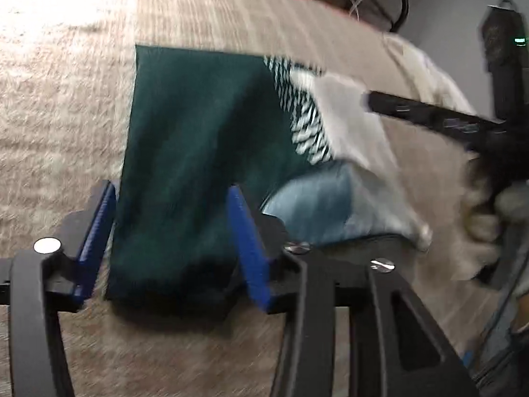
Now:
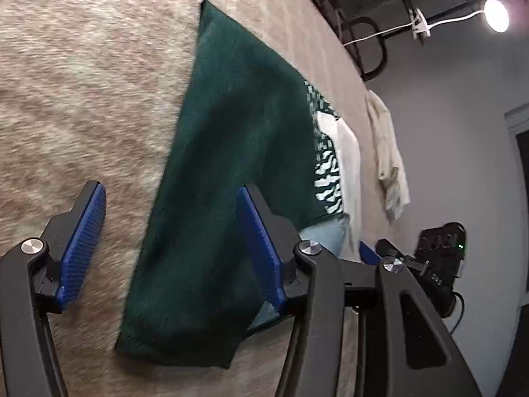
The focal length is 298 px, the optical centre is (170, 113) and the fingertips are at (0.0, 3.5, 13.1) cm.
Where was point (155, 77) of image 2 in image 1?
[112, 106]
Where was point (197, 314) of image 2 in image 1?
[174, 265]
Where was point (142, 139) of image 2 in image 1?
[107, 146]
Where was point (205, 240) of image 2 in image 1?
[168, 205]
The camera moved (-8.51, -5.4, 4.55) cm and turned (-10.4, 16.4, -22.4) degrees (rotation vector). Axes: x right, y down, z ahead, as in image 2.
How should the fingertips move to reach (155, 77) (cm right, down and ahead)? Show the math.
Match in image 1: (112, 106)
Lens distortion: small
Corrected for the turn = (112, 106) rotated by (10.4, -16.4, 22.4) degrees = (34, 6)
Disparity in x = 34 - 155 = -121 px
Pixels from centre = 34 - 170 = -136 px
Depth = (focal length * move right - pixels from centre * move ahead) / disparity = (298 * (-8.51) - (-136) * 4.55) / (-121) = (-2535.98 - (-618.8)) / (-121) = -1917.18 / (-121) = 15.8 cm
Right of the camera = (x - centre x) * depth / focal length = (155 - 170) * 15.8 / 298 = -0.8 cm
Down from the camera = (y - centre y) * depth / focal length = (77 - 113) * 15.8 / 298 = -1.9 cm
Offset = (right, down, depth) - fingertips = (-0.8, -1.9, 15.8) - (0.0, 3.5, 13.1) = (-0.8, -5.4, 2.7) cm
Between the fingers? no
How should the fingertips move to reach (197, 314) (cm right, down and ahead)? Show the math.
Match in image 1: (174, 265)
Lens distortion: noticeable, but triangulation still works here
Corrected for the turn = (174, 265) rotated by (10.4, -16.4, 22.4) degrees = (43, 184)
Disparity in x = 43 - 197 = -154 px
Pixels from centre = 43 - 170 = -127 px
Depth = (focal length * move right - pixels from centre * move ahead) / disparity = (298 * (-8.51) - (-127) * 4.55) / (-154) = (-2535.98 - (-577.85)) / (-154) = -1958.13 / (-154) = 12.7 cm
Right of the camera ≈ 1.4 cm
Down from the camera ≈ 10.3 cm
Offset = (right, down, depth) - fingertips = (1.4, 10.3, 12.7) - (0.0, 3.5, 13.1) = (1.4, 6.8, -0.4) cm
Between the fingers? no
